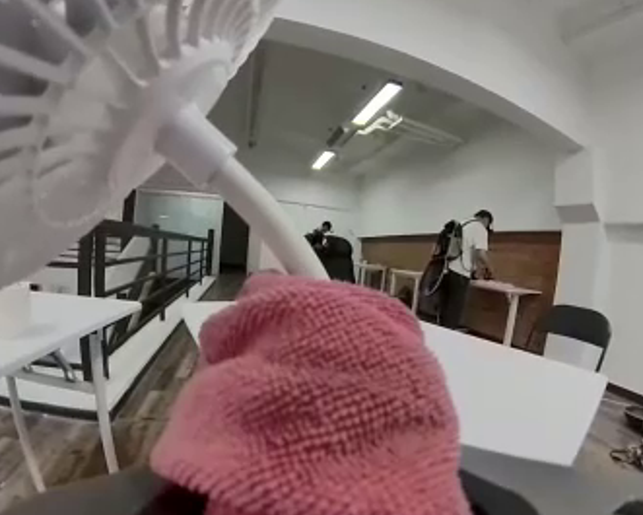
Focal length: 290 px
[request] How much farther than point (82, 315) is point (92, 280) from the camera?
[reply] 0.78 m.
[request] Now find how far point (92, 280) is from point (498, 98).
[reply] 2.70 m.
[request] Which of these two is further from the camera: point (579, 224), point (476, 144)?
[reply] Point (476, 144).
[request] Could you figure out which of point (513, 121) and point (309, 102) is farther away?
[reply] Point (309, 102).
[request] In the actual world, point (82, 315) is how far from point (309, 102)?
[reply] 4.78 m.
